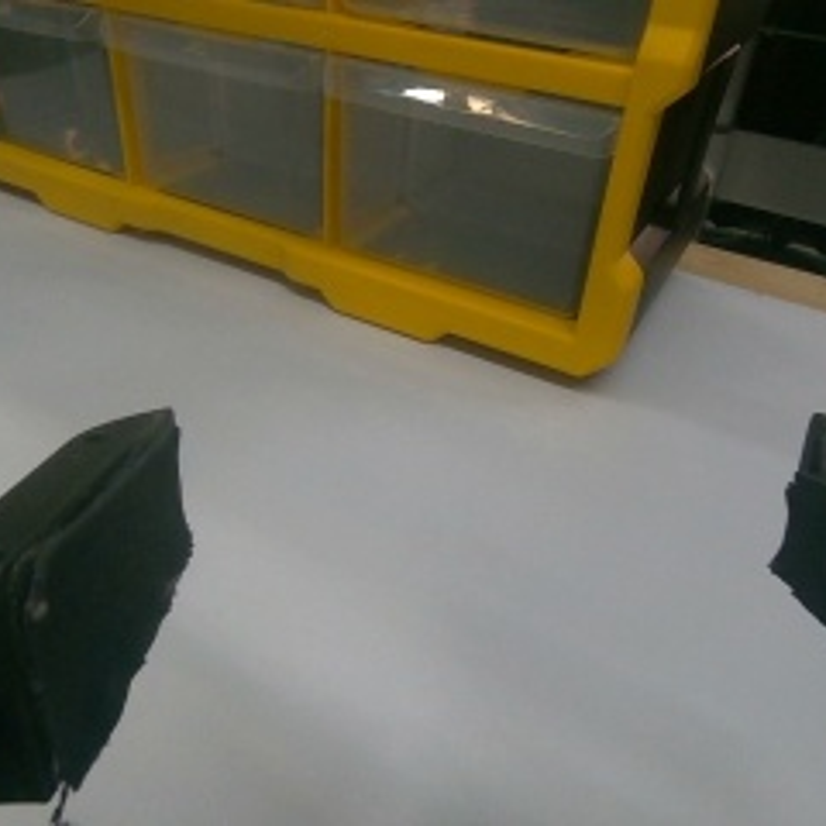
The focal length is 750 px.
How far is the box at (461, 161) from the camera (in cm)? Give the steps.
Real size ≈ 7.7 cm
Opposite edges: (437, 272), (479, 84)
Size in the image = √((479 − 437)² + (272 − 84)²) = 193 px
Depth = focal length × real size ÷ size in the image = 750 × 7.7 ÷ 193 = 29.9 cm
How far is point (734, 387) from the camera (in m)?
0.310
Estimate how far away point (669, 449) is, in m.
0.274
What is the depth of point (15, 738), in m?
0.067
